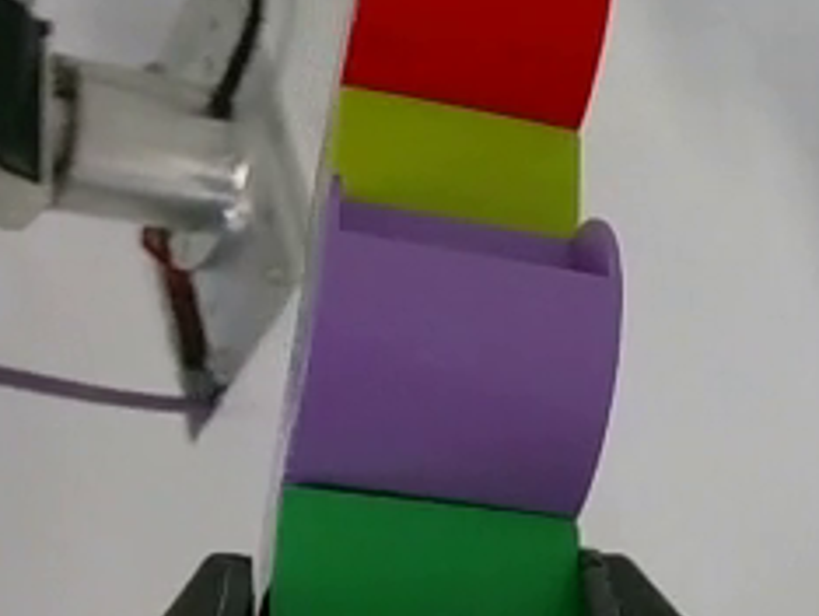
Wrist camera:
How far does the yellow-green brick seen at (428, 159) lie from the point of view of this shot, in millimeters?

169

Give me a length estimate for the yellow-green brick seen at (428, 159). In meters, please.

0.031

